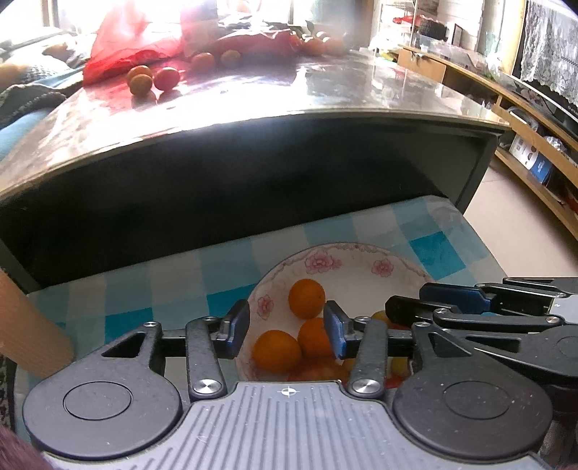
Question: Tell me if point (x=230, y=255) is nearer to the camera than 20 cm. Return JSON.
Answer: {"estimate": false}

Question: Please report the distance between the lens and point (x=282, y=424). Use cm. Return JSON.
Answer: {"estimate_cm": 4.9}

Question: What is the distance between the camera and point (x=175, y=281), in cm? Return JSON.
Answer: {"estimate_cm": 24.6}

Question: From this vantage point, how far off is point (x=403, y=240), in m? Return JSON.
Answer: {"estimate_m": 0.284}

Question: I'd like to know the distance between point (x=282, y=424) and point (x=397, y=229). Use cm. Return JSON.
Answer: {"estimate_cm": 27.9}

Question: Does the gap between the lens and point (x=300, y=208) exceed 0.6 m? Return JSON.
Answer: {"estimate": false}

